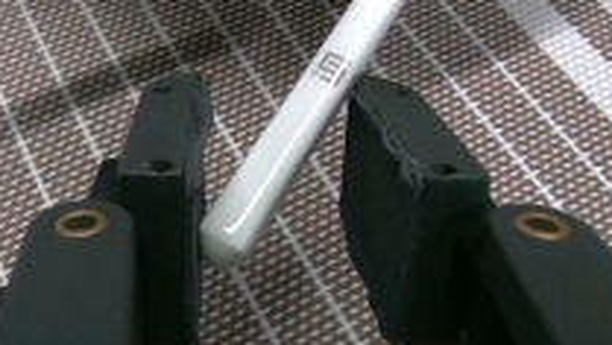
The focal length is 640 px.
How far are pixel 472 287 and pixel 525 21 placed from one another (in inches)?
3.82

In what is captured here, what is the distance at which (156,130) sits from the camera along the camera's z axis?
3.25 inches

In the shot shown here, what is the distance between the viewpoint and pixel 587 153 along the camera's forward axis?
0.463 ft

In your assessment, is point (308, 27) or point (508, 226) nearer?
point (508, 226)

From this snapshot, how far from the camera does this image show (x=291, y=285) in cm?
12.0

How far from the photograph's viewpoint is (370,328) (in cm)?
11.8

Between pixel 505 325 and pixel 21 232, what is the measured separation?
0.088 metres

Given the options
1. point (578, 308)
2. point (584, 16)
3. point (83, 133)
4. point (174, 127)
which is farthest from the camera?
point (584, 16)

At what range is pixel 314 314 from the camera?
118 mm

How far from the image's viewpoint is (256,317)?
11.6 cm

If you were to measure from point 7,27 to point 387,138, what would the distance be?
0.321ft

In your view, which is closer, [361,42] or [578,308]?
[578,308]

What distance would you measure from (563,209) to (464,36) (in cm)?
4.5

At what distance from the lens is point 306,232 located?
125 mm

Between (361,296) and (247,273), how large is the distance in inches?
0.85

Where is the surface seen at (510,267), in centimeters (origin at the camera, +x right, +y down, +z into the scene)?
(2.1, 1.0, 6.9)

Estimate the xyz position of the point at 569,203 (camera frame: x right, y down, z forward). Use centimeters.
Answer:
(5.2, 0.6, 13.5)

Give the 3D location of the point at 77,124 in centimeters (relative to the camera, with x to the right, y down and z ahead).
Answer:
(-4.8, -1.0, 12.8)

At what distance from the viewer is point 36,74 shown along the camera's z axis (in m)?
0.132

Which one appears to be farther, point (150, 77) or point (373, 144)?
point (150, 77)

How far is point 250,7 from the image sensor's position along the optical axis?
14.7 cm

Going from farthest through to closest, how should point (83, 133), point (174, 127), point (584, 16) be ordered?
point (584, 16) → point (83, 133) → point (174, 127)
